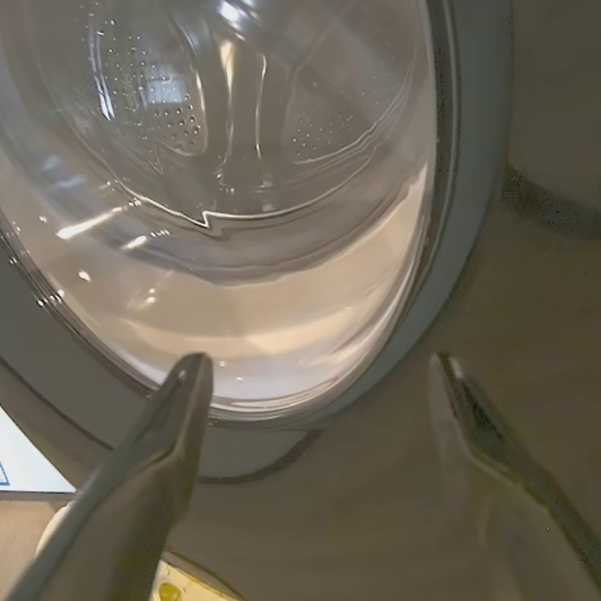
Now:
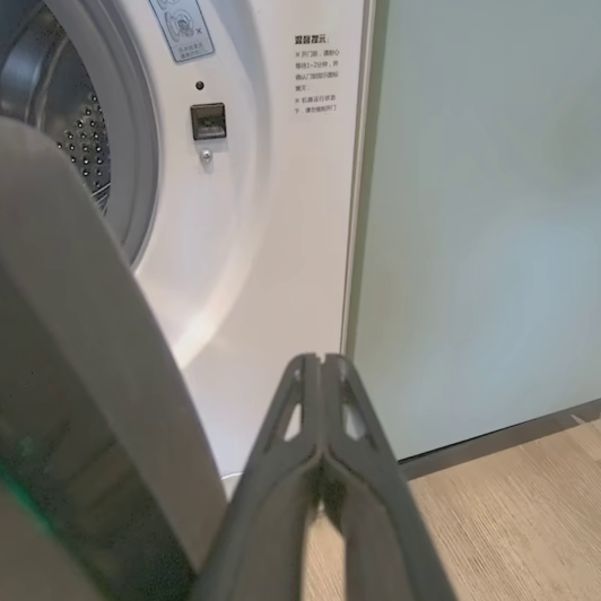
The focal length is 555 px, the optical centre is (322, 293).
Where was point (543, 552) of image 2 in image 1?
out of view
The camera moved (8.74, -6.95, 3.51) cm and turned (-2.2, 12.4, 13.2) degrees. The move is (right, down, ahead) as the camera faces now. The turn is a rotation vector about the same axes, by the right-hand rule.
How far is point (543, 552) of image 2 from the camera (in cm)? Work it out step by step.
Same point in image 1: out of view, so can't triangulate
Estimated depth ~ 64.1 cm
